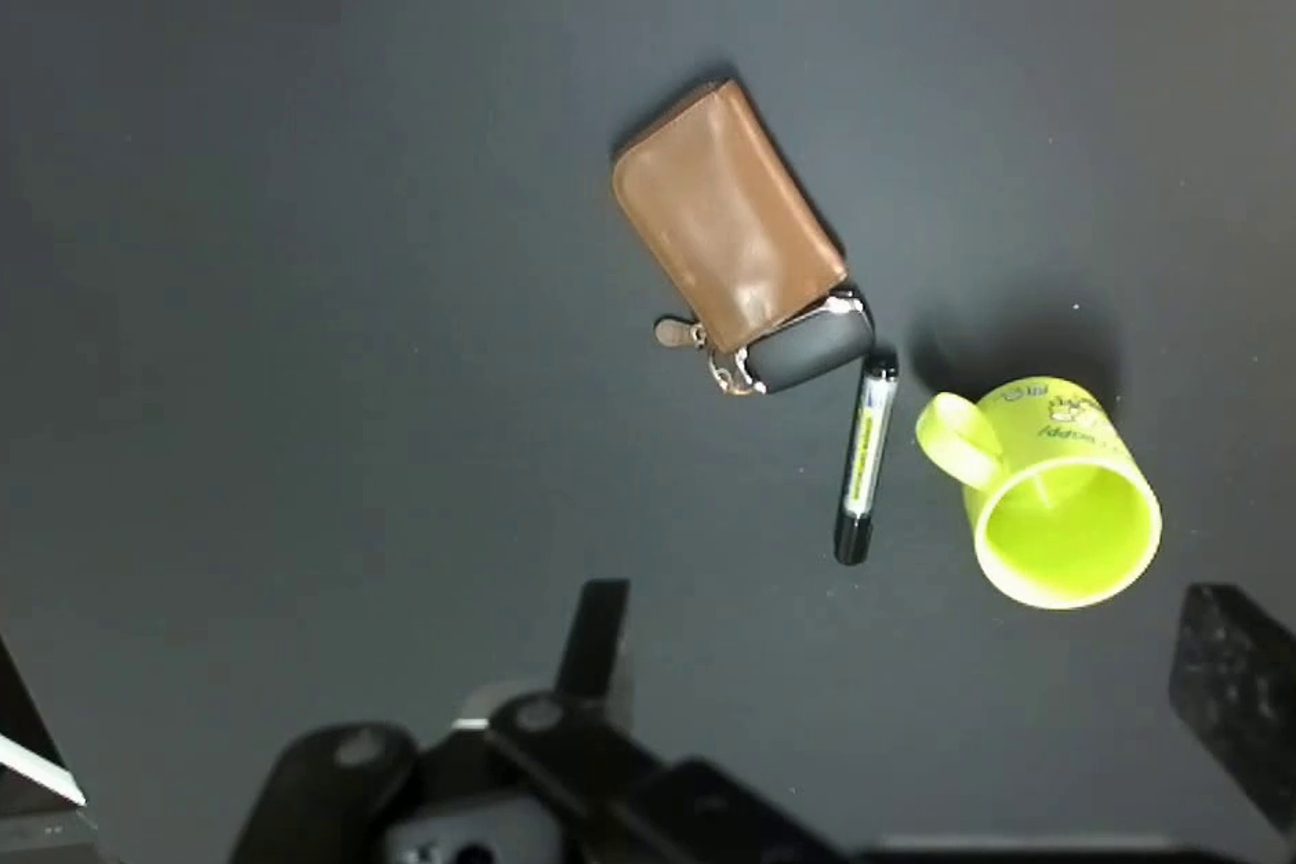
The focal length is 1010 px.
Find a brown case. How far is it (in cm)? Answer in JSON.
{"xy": [732, 209], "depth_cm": 49.0}
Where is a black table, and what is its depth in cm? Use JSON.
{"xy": [316, 416], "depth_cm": 59.6}
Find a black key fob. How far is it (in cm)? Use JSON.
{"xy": [810, 341], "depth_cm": 53.2}
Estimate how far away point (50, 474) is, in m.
0.631
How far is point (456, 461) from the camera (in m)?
0.605
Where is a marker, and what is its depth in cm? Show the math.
Position in the image: (866, 450)
Edge pixels: (847, 565), (884, 346)
Size in pixels = √((884 - 847)² + (565 - 346)²) = 222 px
Actual size ≈ 13.3 cm
Depth = focal length × actual size / size in pixels = 1010 × 13.3 / 222 = 60.5 cm
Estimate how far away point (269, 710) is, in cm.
72.0
